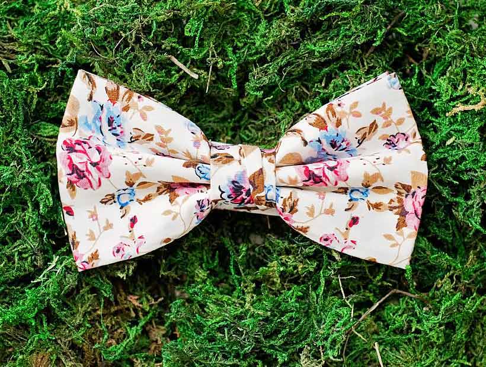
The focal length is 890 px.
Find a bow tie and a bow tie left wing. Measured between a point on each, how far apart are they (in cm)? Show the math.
Bow tie: at (196, 174), depth ≈ 28.8 cm
Bow tie left wing: at (127, 173), depth ≈ 28.8 cm
Offset in the image plane ≈ 2.2 cm
Depth offset = 28.8 − 28.8 = 0.0 cm
Total distance = √(offset in the image plane² + depth offset²) = √(2.2² + 0.0²) = 2.2 cm
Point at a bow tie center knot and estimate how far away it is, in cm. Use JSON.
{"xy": [243, 177], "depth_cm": 28.4}
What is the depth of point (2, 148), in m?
0.291
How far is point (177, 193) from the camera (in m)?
0.293
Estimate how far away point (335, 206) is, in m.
0.293
